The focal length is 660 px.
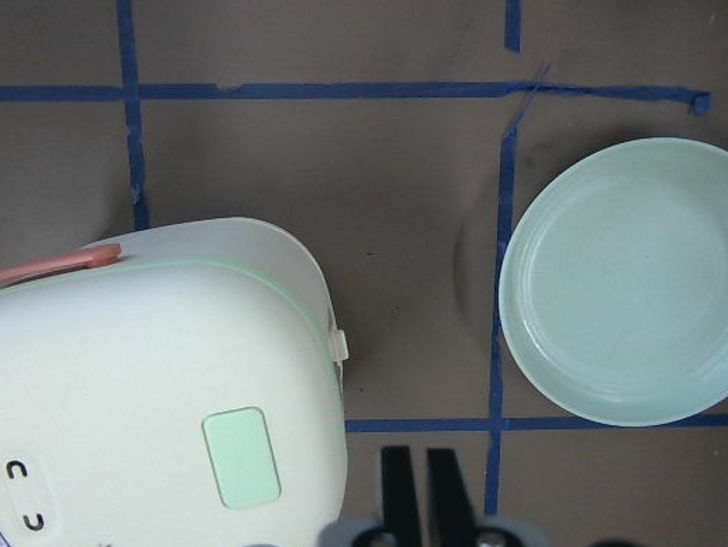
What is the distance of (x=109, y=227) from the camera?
439 mm

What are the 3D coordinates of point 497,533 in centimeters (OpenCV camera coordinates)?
(2.4, 4.6, 11.9)

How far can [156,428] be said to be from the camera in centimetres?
27.3

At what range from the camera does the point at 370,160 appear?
1.405 feet

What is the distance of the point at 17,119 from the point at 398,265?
26.4 cm

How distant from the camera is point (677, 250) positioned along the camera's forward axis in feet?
1.437

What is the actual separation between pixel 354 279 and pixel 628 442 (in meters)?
0.235

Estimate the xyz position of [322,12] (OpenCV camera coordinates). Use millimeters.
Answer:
(-26, -162, 403)

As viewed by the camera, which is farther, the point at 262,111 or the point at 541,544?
the point at 262,111

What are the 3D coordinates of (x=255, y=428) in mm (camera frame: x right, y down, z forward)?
(-45, 64, 274)

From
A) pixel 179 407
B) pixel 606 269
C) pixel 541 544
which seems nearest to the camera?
pixel 541 544

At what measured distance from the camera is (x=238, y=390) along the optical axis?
27.1 cm

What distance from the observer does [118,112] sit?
1.376 ft

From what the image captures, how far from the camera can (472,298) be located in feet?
1.491

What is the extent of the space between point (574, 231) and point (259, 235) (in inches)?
8.08

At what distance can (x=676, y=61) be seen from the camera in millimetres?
414

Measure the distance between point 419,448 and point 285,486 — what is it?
21.8 cm

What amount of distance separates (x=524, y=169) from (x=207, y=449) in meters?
0.271

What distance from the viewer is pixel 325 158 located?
0.428 meters

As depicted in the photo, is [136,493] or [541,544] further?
[136,493]

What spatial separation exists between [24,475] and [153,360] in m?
0.074

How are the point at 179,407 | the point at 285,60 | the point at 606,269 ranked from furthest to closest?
the point at 606,269, the point at 285,60, the point at 179,407
